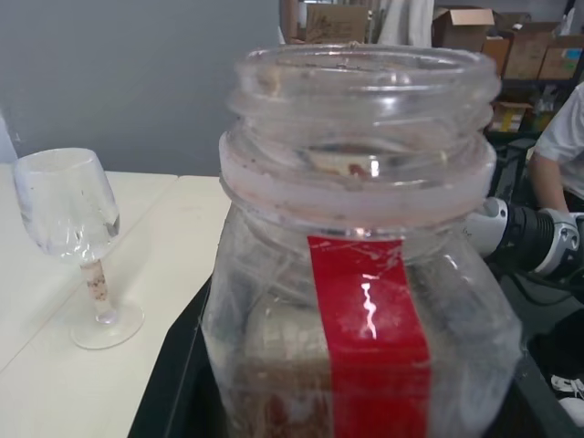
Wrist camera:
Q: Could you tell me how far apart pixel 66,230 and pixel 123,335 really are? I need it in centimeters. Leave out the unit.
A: 13.2
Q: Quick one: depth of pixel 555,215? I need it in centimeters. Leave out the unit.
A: 31.3
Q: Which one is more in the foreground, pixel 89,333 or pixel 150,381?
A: pixel 150,381
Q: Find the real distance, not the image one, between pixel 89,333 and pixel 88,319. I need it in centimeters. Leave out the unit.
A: 1.9
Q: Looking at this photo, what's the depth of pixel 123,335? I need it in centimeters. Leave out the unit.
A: 34.7
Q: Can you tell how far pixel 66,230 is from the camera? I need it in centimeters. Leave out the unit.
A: 26.7
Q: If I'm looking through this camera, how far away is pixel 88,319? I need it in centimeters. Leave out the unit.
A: 36.2
